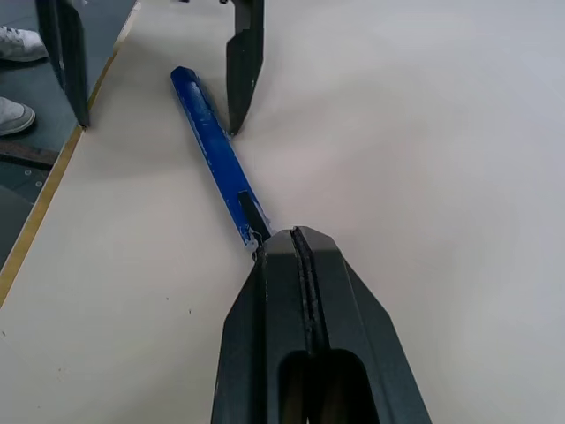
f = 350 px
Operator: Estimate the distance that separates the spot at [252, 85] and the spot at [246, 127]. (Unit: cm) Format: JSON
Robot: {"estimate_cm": 2.0}
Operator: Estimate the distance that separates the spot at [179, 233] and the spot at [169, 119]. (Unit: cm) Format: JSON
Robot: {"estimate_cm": 6.1}
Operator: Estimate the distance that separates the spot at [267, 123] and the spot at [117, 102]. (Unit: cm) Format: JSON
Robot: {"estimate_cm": 6.8}
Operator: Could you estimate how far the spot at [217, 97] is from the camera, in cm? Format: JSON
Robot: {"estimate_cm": 16.8}
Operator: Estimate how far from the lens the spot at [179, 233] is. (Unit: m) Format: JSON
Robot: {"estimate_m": 0.125}
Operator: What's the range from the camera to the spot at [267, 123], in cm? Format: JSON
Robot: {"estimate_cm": 16.2}
